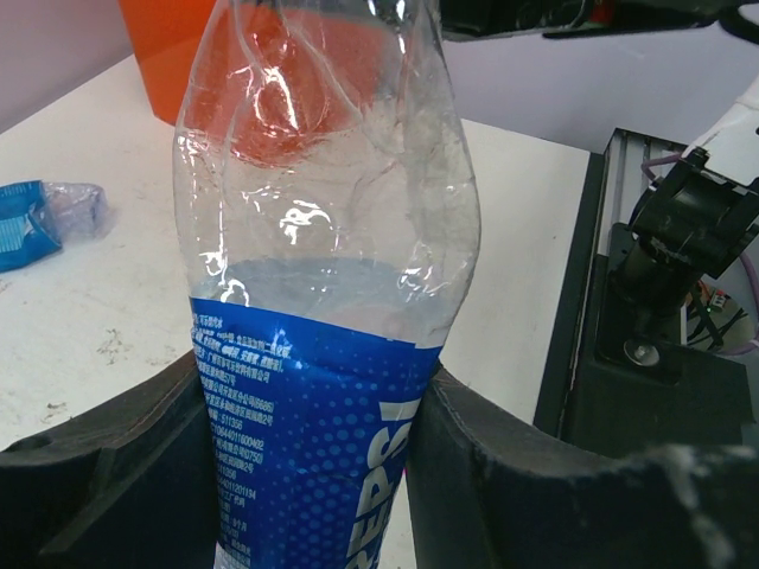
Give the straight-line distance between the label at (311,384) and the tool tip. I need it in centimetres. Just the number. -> 5.3
